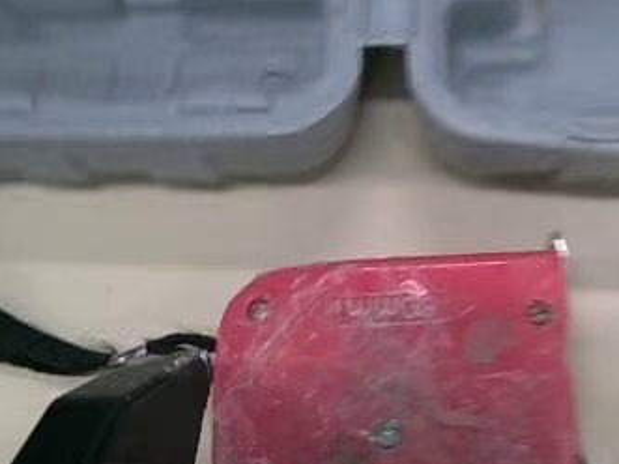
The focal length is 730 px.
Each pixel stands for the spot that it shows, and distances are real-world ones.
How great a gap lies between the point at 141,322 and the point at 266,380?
4.0 cm

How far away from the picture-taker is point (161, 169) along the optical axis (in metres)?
0.139

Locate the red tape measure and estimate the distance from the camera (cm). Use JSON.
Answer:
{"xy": [388, 427], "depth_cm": 9.9}

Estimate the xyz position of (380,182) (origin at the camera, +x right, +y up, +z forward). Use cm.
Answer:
(1.4, 0.9, 14.0)

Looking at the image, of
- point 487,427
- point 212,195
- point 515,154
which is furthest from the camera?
point 212,195

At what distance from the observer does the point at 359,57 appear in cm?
13.1

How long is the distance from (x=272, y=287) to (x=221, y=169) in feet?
0.105

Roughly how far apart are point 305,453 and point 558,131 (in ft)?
0.211

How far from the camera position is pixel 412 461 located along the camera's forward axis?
0.099 metres

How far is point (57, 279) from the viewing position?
0.142 m

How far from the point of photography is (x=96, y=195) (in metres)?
0.148

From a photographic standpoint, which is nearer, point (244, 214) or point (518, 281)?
point (518, 281)

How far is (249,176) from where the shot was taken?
14.4 cm

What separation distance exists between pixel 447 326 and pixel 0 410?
0.081 metres

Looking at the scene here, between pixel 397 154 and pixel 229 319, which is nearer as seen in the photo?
pixel 229 319

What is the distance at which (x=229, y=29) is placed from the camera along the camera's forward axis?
15.0 cm

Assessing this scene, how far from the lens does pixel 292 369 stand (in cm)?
10.4

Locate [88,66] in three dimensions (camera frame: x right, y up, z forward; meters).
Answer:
(-0.043, 0.032, 0.152)
